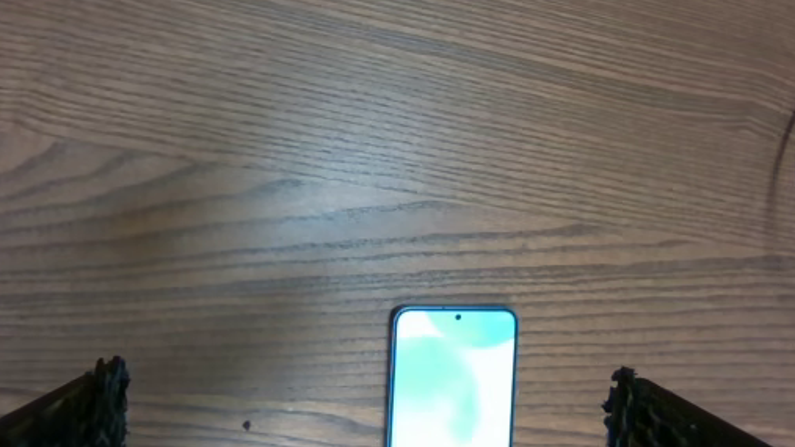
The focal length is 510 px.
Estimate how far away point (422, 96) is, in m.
0.292
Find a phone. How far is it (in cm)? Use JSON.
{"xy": [450, 422], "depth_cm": 28.8}
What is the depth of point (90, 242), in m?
0.250
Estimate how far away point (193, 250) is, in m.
0.262
